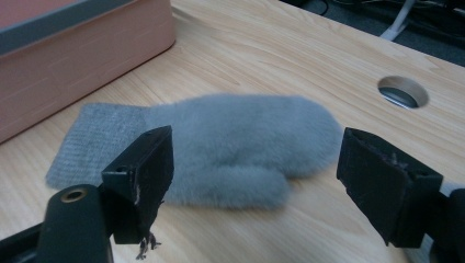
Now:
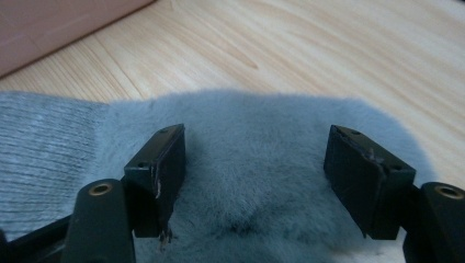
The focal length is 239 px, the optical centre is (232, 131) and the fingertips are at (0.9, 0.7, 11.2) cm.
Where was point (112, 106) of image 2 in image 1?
[152, 108]
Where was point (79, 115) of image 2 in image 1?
[135, 112]
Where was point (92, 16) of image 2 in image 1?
[132, 60]
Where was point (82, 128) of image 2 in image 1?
[138, 118]
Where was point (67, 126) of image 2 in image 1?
[130, 117]
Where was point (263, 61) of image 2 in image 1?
[243, 80]
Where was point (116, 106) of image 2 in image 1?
[155, 107]
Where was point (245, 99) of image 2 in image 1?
[231, 101]
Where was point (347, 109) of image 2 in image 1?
[291, 101]
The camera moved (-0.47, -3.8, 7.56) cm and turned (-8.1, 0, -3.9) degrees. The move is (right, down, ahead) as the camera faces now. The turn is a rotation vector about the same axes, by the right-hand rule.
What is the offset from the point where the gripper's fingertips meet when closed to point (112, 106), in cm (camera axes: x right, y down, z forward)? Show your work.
In image 1: (152, 108)
Lens distortion: small
Without the rotation = (152, 108) rotated by (8.1, 0, 3.9) degrees = (153, 68)
Parallax in x = 153 - 112 = 41 px
Pixels from centre = 153 - 232 = -79 px
Depth = (focal length * move right - pixels from centre * move ahead) / parallax = (239 * (-0.47) - (-79) * 7.56) / 41 = (-112.33 - (-597.24)) / 41 = 484.91 / 41 = 11.8 cm
Right of the camera = (x - centre x) * depth / focal length = (112 - 232) * 11.8 / 239 = -5.9 cm
Down from the camera = (y - centre y) * depth / focal length = (106 - 131) * 11.8 / 239 = -1.2 cm
Offset = (right, down, depth) - fingertips = (-5.9, -1.2, 11.8) - (0.9, 0.7, 11.2) = (-6.8, -1.9, 0.6) cm
Would the fingertips close on that exact spot? no
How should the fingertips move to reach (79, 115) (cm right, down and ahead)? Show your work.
In image 1: (135, 112)
Lens distortion: small
Without the rotation = (135, 112) rotated by (8.1, 0, 3.9) degrees = (135, 71)
Parallax in x = 135 - 79 = 56 px
Pixels from centre = 135 - 232 = -97 px
Depth = (focal length * move right - pixels from centre * move ahead) / parallax = (239 * (-0.47) - (-97) * 7.56) / 56 = (-112.33 - (-733.32)) / 56 = 620.99 / 56 = 11.1 cm
Right of the camera = (x - centre x) * depth / focal length = (79 - 232) * 11.1 / 239 = -7.1 cm
Down from the camera = (y - centre y) * depth / focal length = (115 - 131) * 11.1 / 239 = -0.7 cm
Offset = (right, down, depth) - fingertips = (-7.1, -0.7, 11.1) - (0.9, 0.7, 11.2) = (-8.0, -1.4, -0.1) cm
Would the fingertips close on that exact spot? no
